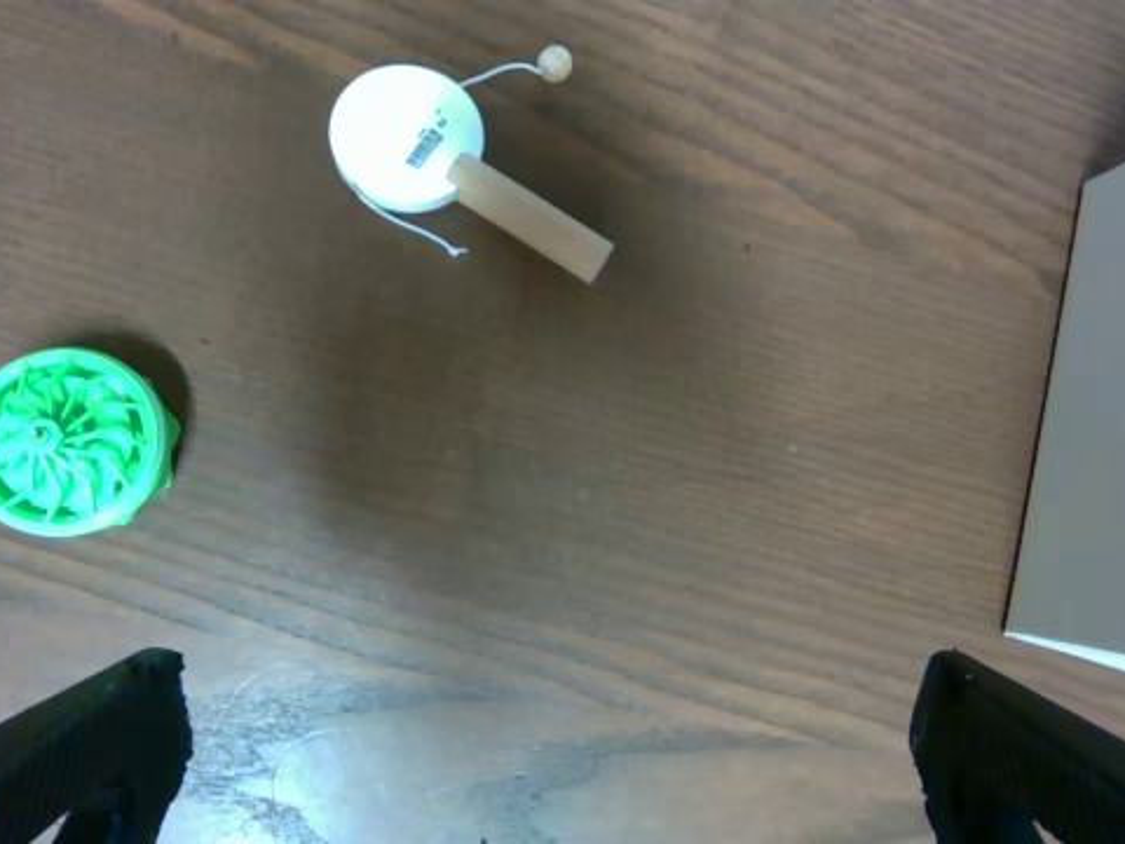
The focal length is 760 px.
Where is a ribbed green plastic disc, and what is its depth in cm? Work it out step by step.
Location: (69, 425)
Endpoints: (67, 350), (67, 535)
Apparent size = 535 − 350 = 185 px
True size ≈ 5.1 cm
Depth = focal length × true size / apparent size = 760 × 5.1 / 185 = 21.0 cm
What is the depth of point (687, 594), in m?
0.257
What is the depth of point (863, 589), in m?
0.269
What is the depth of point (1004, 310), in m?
0.293
